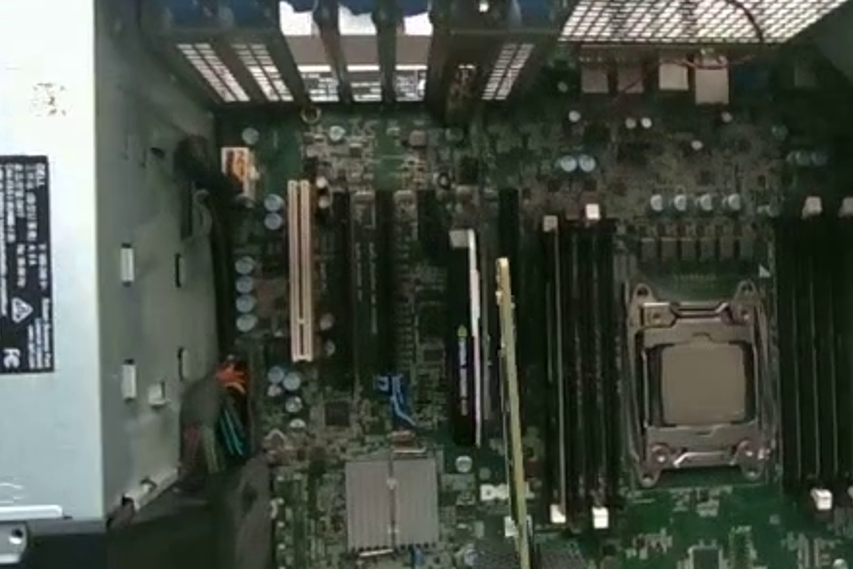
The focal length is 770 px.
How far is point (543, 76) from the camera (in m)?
0.39
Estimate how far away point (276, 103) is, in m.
0.37
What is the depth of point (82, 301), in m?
0.23
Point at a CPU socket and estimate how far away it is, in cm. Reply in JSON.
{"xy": [694, 350], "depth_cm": 38.8}
